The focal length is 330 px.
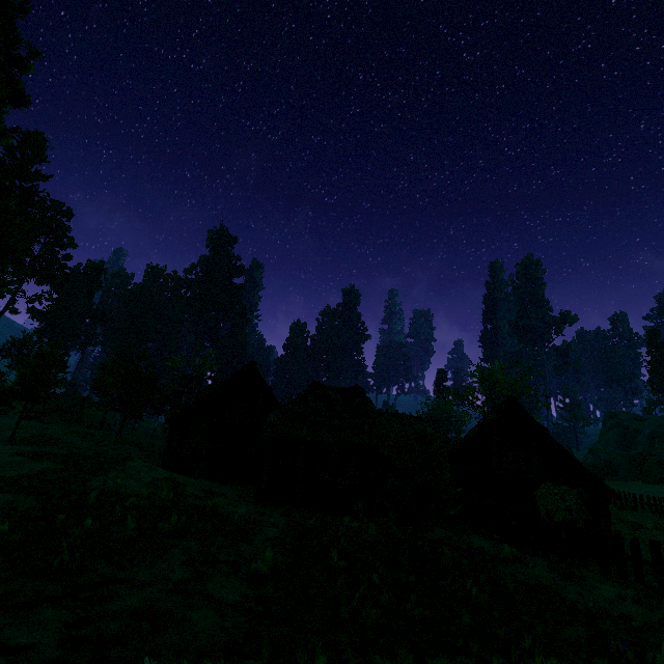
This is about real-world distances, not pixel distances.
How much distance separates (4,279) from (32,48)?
30138 millimetres

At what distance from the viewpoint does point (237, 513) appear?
12000 mm

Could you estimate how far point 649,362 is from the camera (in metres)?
63.6

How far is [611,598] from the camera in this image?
8484 millimetres

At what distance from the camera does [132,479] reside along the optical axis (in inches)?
535

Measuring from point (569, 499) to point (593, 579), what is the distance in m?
9.31

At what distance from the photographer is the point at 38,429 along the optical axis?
28406mm

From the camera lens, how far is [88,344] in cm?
7125

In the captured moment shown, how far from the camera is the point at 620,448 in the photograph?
58.7 metres

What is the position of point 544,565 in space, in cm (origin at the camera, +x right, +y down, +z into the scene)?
(672, 741, 1052)

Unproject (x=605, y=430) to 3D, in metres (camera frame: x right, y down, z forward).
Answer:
(53.47, 19.18, 64.94)

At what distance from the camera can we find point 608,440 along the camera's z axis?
60.6m

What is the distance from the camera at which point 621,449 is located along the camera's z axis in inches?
2301

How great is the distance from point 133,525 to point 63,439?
960 inches

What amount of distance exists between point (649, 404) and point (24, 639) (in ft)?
323

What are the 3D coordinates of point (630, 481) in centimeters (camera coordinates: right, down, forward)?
(4296, 2159, 4781)
